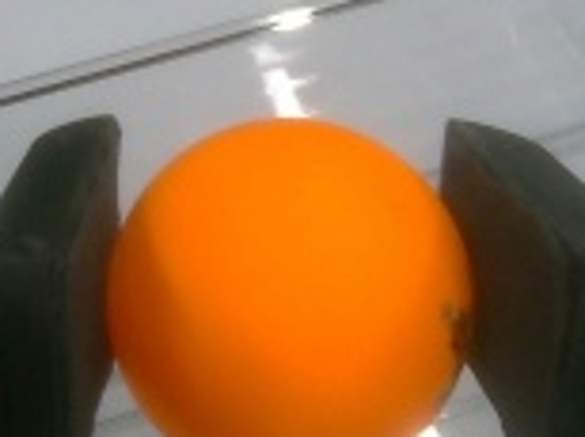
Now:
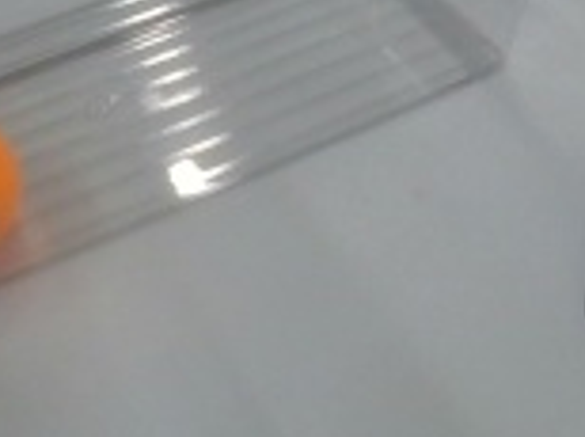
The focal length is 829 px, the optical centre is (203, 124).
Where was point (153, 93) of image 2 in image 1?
out of view
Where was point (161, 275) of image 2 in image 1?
out of view
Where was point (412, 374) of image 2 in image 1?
out of view
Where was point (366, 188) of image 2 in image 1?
out of view
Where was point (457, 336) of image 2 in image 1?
out of view
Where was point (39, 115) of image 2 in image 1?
out of view
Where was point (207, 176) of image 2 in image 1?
out of view
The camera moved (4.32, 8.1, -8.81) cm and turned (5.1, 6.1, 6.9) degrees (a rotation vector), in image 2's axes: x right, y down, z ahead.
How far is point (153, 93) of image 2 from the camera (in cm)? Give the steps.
Same point in image 1: out of view, so can't triangulate
Depth ≈ 19.8 cm
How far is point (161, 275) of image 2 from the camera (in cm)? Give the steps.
Same point in image 1: out of view, so can't triangulate
Depth ≈ 22.5 cm
